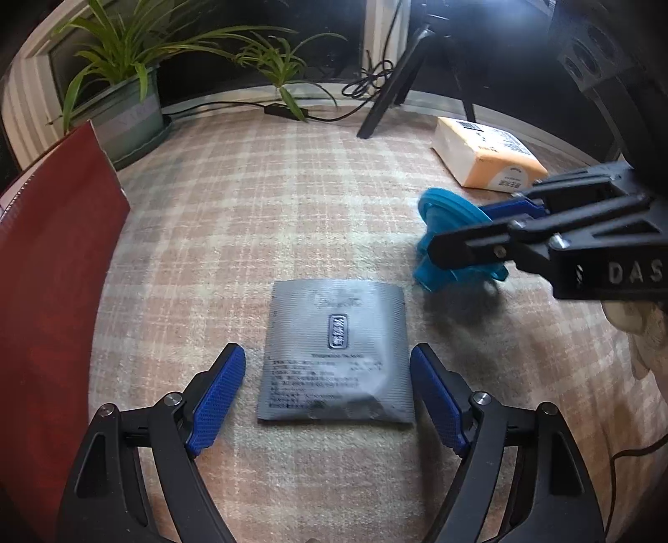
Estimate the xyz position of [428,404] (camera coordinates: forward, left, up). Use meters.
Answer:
(0.094, -0.041, -0.053)

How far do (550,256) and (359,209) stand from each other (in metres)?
0.147

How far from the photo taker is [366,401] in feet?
0.355

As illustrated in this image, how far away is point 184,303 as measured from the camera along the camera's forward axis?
0.142 meters

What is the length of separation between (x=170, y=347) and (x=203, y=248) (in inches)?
2.93

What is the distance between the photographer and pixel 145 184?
0.221 meters

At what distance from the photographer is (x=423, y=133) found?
28.0 centimetres

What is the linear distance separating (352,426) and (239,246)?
0.133m

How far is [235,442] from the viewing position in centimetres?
10.1

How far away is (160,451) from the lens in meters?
0.049

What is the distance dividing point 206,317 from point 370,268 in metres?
0.104

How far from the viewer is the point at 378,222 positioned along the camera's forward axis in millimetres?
183

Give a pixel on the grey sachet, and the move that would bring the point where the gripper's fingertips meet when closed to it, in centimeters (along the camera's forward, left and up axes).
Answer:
(336,353), offset (-0.7, -0.3, -0.2)

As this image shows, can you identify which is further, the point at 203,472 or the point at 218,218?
the point at 218,218

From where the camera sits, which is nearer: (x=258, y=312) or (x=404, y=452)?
(x=404, y=452)

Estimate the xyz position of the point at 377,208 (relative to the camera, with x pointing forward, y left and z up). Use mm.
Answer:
(192, -37, 55)

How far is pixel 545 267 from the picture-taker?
6.4cm

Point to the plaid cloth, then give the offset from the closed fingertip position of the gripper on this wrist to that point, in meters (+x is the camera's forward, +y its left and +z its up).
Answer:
(292, 188), offset (0.075, 0.032, 0.111)

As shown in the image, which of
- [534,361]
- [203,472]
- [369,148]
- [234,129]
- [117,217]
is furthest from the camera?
[234,129]
